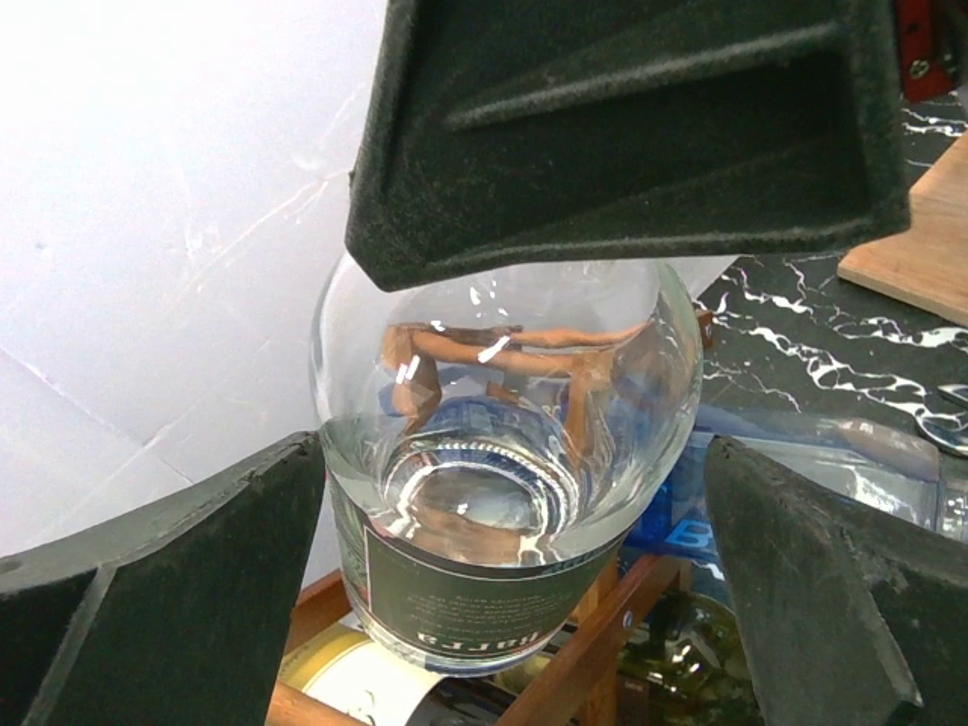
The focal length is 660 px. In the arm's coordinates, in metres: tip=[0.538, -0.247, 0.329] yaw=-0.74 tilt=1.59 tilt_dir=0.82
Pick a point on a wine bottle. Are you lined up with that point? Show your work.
Wine bottle: pixel (341, 669)
Going straight down, the gripper lands at: (513, 447)
Error right in the picture ≈ -0.134 m
Error up in the picture ≈ 0.000 m
Picture right, in the arm's axes = (cos(yaw), sin(yaw)) = (cos(-0.74), sin(-0.74)) = (0.738, -0.674)
Picture up, in the arm's axes = (-sin(yaw), cos(yaw)) = (0.674, 0.738)
Move = error right × picture right + error up × picture up = -0.134 × (0.738, -0.674) + 0.000 × (0.674, 0.738) = (-0.099, 0.090) m
Target = tip + move = (0.538, -0.247) + (-0.099, 0.090) = (0.439, -0.157) m
Length of the move = √((-0.099)² + 0.090²) = 0.134 m
Lined up (within 0.02 m)? 0.134 ≥ 0.02, so no
